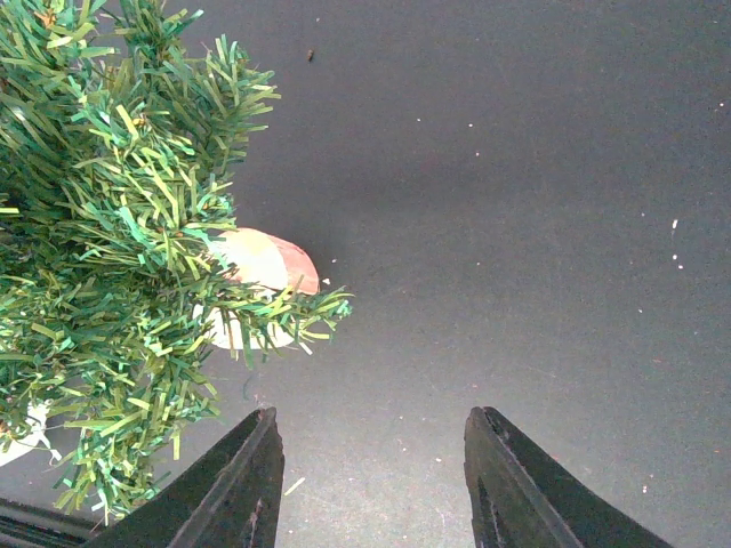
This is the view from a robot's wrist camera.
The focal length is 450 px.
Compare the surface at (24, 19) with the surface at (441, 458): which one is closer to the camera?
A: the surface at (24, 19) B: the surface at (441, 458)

A

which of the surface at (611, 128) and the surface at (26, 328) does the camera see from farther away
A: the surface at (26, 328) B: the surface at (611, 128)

B

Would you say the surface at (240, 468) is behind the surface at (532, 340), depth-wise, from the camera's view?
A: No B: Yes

A

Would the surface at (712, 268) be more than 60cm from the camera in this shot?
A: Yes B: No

B

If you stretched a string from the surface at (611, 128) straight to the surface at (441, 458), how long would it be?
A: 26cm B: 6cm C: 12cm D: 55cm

A

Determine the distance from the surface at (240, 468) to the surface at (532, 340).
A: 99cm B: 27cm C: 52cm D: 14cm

B

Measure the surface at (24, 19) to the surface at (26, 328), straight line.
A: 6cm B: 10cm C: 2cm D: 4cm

B

